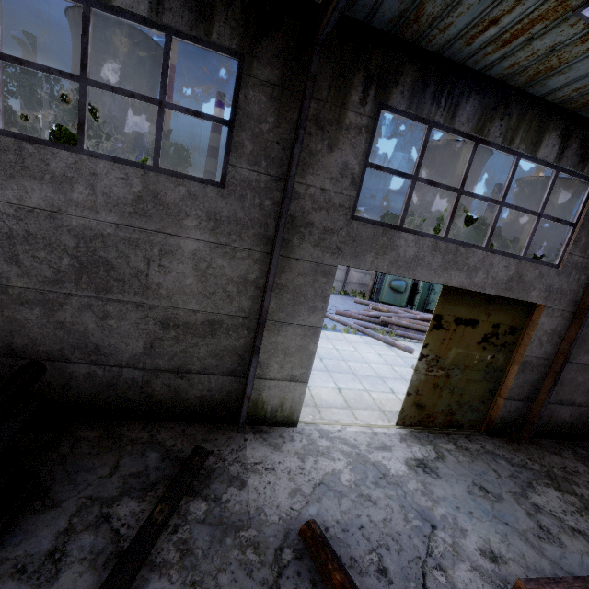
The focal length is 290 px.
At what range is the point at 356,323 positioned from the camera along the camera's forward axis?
51.8 feet

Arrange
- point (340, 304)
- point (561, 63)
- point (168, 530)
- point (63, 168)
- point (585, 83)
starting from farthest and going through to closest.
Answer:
point (340, 304) > point (585, 83) > point (561, 63) > point (63, 168) > point (168, 530)

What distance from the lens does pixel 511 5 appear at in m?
4.12

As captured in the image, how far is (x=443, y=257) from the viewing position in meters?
6.38

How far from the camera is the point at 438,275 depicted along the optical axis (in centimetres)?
648

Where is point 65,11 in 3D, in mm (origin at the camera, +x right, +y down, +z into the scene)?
(-58679, -72611, 75562)

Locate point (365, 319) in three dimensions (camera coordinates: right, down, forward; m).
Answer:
(4.12, 1.46, 17.03)

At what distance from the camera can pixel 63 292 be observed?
16.7 feet

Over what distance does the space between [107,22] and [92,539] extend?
108754mm

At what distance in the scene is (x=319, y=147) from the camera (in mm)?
5273

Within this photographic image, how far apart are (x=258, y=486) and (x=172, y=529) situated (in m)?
1.46

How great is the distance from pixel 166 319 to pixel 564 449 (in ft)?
36.9

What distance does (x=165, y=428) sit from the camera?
5957 mm

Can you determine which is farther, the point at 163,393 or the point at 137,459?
the point at 163,393

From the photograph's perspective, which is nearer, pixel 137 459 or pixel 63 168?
pixel 63 168

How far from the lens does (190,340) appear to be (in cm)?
577

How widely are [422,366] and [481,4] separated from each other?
22.1 ft

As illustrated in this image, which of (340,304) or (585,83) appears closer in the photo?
(585,83)

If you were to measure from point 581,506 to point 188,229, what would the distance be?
9.97 metres

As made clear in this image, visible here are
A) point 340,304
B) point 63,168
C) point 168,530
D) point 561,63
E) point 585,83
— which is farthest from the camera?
point 340,304

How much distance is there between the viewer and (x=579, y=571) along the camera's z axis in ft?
16.1

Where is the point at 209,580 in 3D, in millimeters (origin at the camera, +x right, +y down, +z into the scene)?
(-1072, 3599, 3709)

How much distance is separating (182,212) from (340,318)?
11.8 metres
